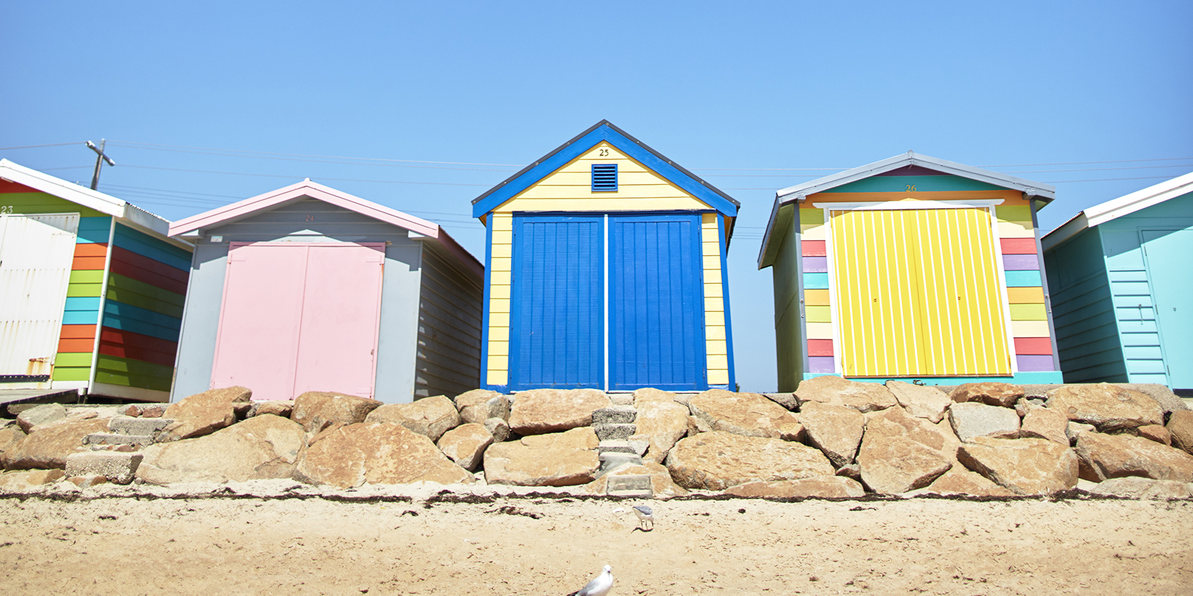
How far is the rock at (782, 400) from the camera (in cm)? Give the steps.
Edges: (767, 393), (798, 410)
Real span ≈ 38.7 cm
Apparent span = √((798 - 767)² + (410 - 393)²) = 35 px
Focal length ≈ 750 px
Depth = focal length · real span / apparent span = 750 · 38.7 / 35 = 829.3 cm
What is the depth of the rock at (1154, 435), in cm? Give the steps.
Edges: (1138, 427), (1171, 437)
Real span ≈ 34.2 cm
Apparent span = √((1171 - 1138)² + (437 - 427)²) = 34 px
Depth = focal length · real span / apparent span = 750 · 34.2 / 34 = 754.4 cm
